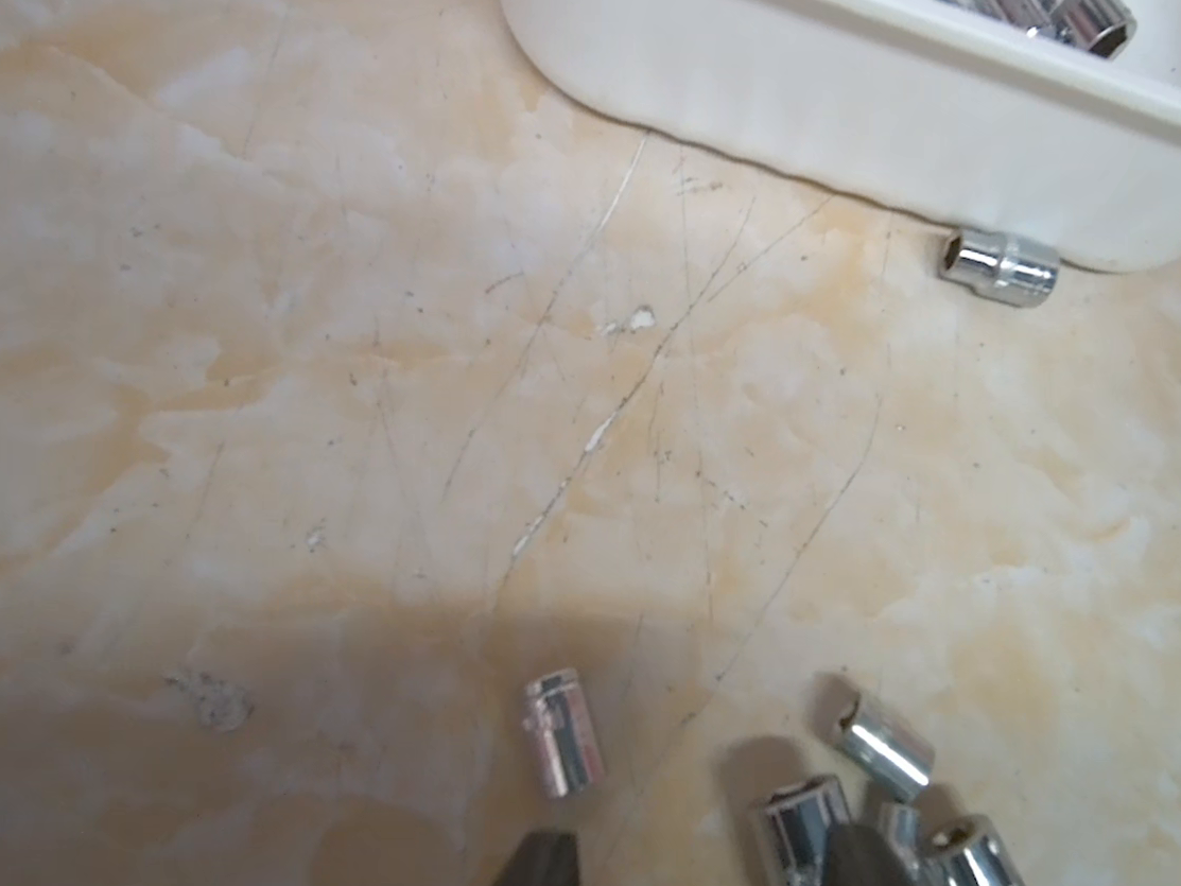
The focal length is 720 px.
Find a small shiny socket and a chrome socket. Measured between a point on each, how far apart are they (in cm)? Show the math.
Small shiny socket: pixel (555, 698), depth ≈ 14.2 cm
Chrome socket: pixel (1001, 265), depth ≈ 20.0 cm
Gap across the image ≈ 14.7 cm
Depth gap = 20.0 - 14.2 = 5.8 cm
Total distance = sqrt(gap across the image^2 + depth gap^2) = sqrt(14.7^2 + 5.8^2) = 15.8 cm
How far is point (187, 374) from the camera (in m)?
0.156
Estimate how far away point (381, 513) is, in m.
0.155
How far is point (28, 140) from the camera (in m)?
0.165
